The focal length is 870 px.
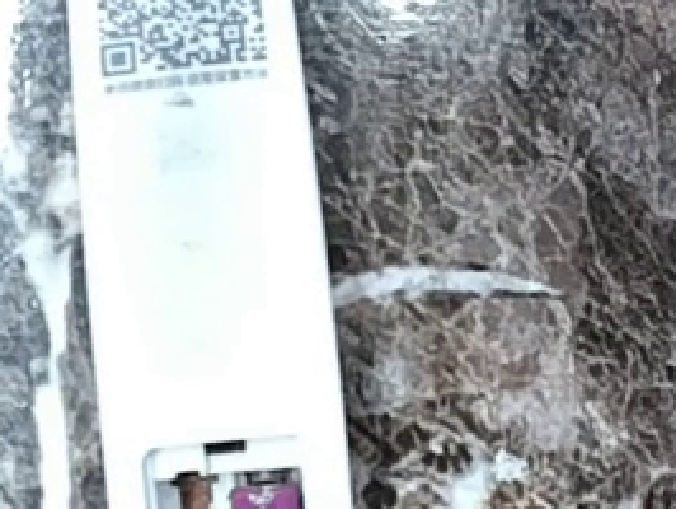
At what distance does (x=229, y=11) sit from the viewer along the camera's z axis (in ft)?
0.422

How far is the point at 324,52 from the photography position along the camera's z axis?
0.497ft

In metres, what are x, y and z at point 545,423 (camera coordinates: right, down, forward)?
(0.036, 0.028, 0.146)

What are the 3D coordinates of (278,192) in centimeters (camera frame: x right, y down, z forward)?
(-0.9, -0.9, 12.6)

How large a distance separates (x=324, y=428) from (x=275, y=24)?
0.060 metres

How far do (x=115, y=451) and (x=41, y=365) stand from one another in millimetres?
29

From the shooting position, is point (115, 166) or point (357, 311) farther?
point (357, 311)

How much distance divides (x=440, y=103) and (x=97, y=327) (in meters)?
0.072

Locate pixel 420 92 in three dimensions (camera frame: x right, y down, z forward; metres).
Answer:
(0.015, -0.028, 0.152)

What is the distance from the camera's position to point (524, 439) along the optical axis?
145 millimetres

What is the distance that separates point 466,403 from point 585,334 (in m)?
0.025

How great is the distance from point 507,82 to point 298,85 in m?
0.045

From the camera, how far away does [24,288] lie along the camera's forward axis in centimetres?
14.1

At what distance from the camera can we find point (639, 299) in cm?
15.0

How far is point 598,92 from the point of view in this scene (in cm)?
15.5

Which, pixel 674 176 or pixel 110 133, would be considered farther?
pixel 674 176

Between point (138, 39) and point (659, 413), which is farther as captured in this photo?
point (659, 413)

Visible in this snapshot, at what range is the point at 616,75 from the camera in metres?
0.156

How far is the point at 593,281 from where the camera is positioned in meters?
0.150

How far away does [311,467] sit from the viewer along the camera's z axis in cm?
12.1

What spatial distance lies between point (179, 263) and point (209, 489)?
0.033m
